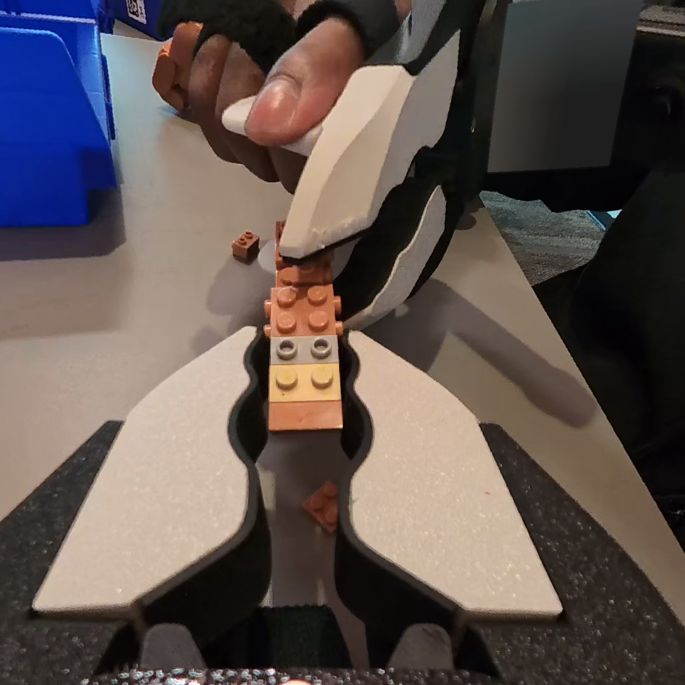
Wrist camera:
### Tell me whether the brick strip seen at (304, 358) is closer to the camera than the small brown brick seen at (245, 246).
yep

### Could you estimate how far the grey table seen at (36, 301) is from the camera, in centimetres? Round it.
I'd estimate 24 centimetres.

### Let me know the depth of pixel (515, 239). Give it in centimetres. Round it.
200 centimetres, roughly.

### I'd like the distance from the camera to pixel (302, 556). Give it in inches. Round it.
7 inches, roughly.

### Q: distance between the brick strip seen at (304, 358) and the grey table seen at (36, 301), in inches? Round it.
About 8 inches.

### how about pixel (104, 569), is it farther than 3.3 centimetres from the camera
yep

